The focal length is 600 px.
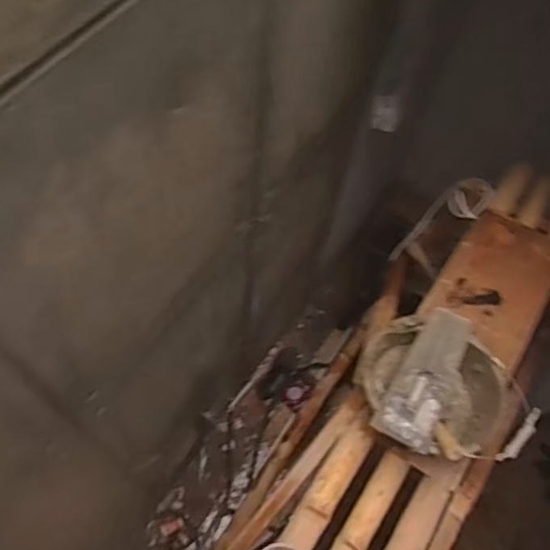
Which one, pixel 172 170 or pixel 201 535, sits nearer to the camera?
pixel 172 170

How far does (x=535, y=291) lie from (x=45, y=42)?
1259mm

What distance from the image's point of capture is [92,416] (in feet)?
4.16

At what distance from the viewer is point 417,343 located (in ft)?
3.96

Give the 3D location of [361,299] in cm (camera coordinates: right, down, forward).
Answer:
(37.5, 10.0, 257.4)

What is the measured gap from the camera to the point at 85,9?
0.58 metres

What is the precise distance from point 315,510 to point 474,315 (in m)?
0.58

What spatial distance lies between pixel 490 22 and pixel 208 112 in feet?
4.63

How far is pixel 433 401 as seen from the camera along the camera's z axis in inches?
44.41

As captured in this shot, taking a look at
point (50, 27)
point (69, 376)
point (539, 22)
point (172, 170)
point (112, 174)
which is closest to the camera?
point (50, 27)

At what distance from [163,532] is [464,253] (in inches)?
71.18

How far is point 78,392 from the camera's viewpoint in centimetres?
117.3

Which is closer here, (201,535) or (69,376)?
(69,376)

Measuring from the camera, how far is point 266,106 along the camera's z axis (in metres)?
1.13

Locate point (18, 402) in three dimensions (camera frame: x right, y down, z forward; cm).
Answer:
(-41.5, 20.5, 99.8)

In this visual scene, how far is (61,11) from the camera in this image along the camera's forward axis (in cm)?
55.8

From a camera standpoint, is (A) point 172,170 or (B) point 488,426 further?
(B) point 488,426

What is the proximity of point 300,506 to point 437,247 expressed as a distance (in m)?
1.01

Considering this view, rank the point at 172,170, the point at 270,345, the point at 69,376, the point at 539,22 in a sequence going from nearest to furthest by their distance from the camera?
the point at 172,170
the point at 69,376
the point at 539,22
the point at 270,345

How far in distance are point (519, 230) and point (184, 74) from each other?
3.333 ft

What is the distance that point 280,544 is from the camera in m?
1.21

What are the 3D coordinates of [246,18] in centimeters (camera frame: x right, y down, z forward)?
(-4.2, -38.5, 87.4)

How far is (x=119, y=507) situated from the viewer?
2.24m
